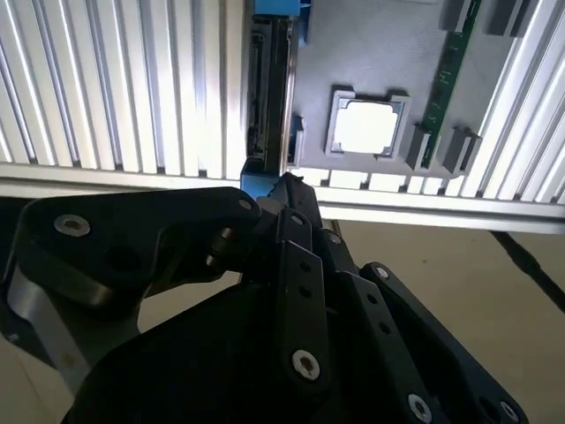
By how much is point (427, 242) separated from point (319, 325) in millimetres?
1364

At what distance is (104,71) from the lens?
29.6 cm

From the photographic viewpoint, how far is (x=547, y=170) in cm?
33.4

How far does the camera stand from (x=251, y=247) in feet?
0.366

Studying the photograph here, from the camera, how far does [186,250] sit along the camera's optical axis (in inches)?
3.92

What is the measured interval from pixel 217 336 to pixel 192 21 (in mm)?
274

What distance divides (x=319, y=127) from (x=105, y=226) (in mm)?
256

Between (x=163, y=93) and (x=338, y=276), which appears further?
(x=163, y=93)

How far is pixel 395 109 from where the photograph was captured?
0.292 metres

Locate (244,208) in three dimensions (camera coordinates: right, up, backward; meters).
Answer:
(-0.011, 0.000, -0.110)

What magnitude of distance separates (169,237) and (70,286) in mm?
29

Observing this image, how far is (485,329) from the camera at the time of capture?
147.0cm

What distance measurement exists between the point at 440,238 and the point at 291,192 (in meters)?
1.310

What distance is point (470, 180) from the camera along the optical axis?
341 mm

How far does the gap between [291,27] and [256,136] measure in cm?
4.7

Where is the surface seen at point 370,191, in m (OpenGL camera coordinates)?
(0.089, 0.019, -0.351)

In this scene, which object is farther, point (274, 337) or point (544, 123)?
point (544, 123)

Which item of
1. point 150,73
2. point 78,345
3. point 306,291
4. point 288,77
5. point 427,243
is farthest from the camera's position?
point 427,243

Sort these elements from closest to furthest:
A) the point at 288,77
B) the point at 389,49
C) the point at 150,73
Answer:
the point at 288,77
the point at 389,49
the point at 150,73

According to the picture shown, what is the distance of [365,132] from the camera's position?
0.298 m

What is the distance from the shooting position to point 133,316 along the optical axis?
0.242ft

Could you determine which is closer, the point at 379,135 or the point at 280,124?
the point at 280,124

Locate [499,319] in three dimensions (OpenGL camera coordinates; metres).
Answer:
(0.904, -0.451, -1.434)
